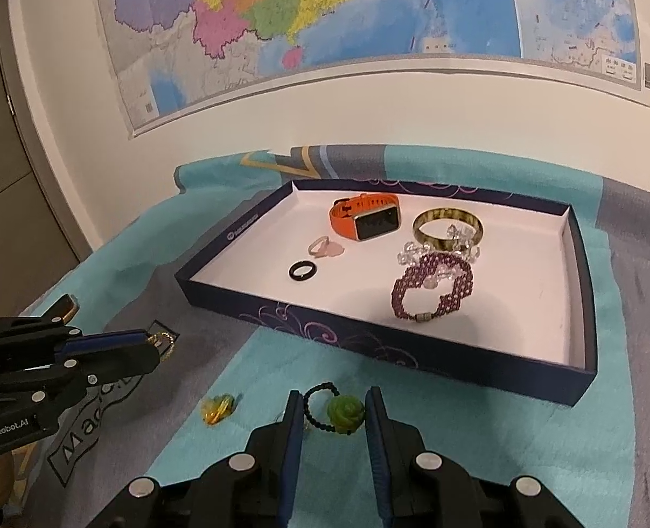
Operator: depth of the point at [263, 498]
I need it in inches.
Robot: 2.5 in from the camera.
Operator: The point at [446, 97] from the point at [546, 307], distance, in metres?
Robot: Estimated: 0.252 m.
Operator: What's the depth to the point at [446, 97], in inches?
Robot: The depth is 12.5 in.
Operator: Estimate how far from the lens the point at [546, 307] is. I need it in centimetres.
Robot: 18.6 cm.
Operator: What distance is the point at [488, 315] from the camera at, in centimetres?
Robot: Estimated at 19.2 cm.
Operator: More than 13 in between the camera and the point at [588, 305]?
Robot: No
